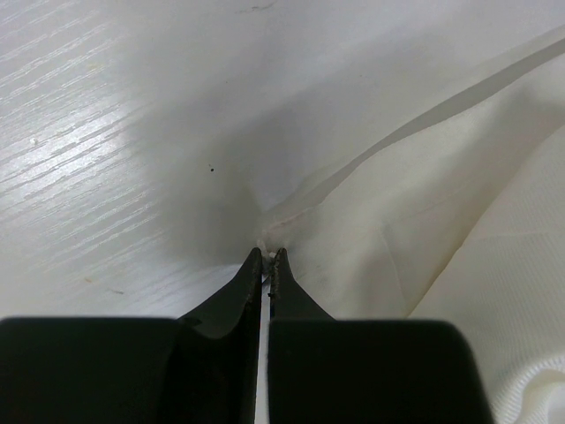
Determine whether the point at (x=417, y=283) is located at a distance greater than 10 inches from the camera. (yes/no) No.
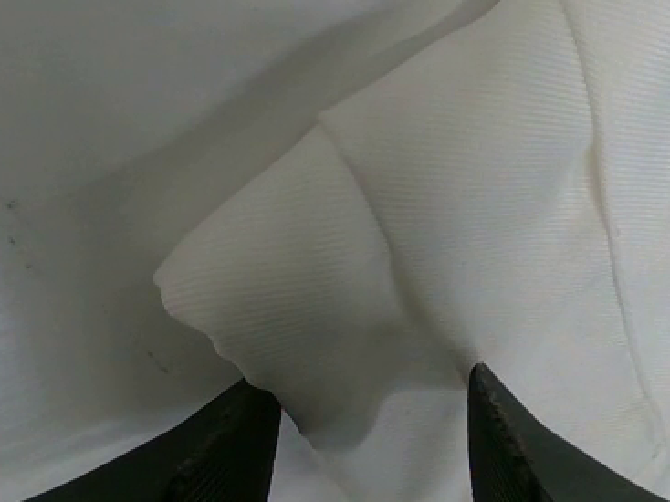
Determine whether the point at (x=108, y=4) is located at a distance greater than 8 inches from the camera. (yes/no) No.
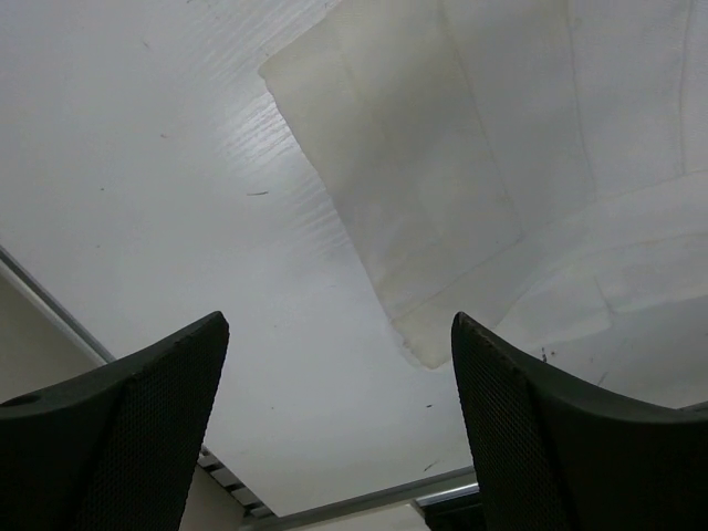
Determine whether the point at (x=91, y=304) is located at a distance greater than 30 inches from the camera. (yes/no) No.
